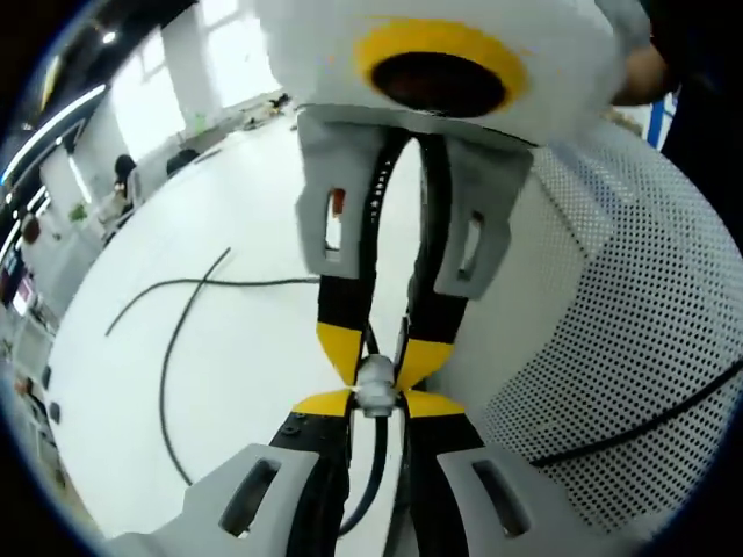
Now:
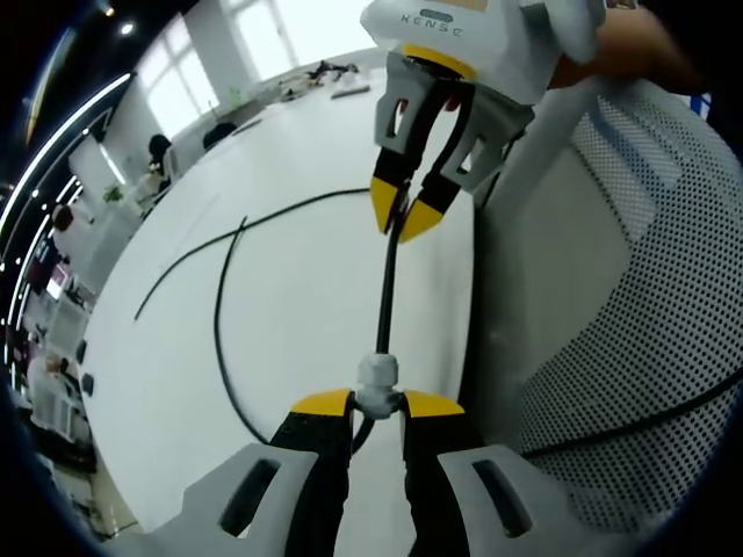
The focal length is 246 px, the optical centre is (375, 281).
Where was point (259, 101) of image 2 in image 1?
[221, 128]
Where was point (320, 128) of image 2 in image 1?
[278, 162]
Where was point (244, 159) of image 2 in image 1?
[204, 191]
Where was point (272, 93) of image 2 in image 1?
[234, 121]
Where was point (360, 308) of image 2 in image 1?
[314, 352]
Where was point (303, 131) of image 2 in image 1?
[262, 165]
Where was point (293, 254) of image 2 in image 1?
[249, 297]
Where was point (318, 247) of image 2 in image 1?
[273, 291]
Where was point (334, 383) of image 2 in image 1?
hidden
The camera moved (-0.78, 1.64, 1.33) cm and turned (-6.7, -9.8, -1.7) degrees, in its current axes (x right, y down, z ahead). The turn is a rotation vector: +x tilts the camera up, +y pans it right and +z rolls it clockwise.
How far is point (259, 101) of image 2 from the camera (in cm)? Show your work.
Match in image 1: (221, 128)
Lens distortion: too large to triangulate
Depth by eye: about 174.2 cm
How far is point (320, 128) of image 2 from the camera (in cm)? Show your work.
Match in image 1: (278, 162)
Lens distortion: too large to triangulate
Depth by eye: about 58.4 cm
